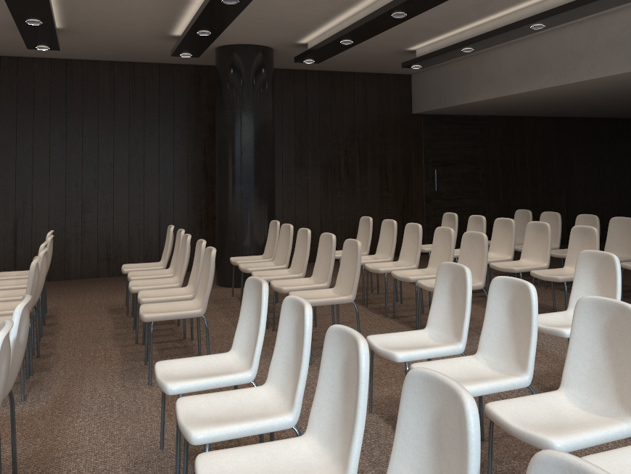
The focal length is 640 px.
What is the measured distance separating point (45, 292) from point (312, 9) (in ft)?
13.6

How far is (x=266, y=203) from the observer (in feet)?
27.6

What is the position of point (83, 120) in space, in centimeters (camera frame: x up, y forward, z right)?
(168, 916, -336)

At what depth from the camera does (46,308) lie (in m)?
7.14

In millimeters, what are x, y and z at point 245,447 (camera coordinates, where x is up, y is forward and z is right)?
(-744, 2454, -249)

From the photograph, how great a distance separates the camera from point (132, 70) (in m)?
9.30

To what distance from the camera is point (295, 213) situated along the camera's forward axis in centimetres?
1035

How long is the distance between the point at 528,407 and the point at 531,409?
0.04 feet

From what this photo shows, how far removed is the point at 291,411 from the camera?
2.74m

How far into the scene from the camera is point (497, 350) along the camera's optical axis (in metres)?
3.42

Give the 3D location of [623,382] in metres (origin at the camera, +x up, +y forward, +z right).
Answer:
(-0.58, 2.68, 1.26)

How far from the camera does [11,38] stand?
7.58 metres

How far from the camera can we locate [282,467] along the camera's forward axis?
2.34 meters

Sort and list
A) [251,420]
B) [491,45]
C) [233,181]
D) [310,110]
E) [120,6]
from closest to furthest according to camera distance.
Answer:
[251,420] → [120,6] → [491,45] → [233,181] → [310,110]

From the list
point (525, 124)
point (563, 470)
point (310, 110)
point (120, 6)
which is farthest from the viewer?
point (525, 124)

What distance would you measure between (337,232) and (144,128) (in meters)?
3.50

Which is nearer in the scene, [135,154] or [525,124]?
[135,154]

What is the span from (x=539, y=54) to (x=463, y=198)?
4060mm

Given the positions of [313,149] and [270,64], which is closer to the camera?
[270,64]

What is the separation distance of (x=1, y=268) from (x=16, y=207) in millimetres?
829

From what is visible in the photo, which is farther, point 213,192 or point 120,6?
point 213,192

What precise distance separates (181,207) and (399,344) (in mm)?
6507

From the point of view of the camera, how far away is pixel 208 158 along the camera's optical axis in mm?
9805
